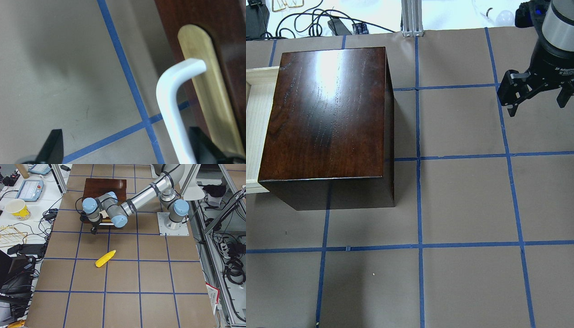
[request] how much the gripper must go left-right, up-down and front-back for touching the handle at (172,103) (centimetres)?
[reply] 2.6 centimetres right, then 3.7 centimetres up, then 3.8 centimetres back.
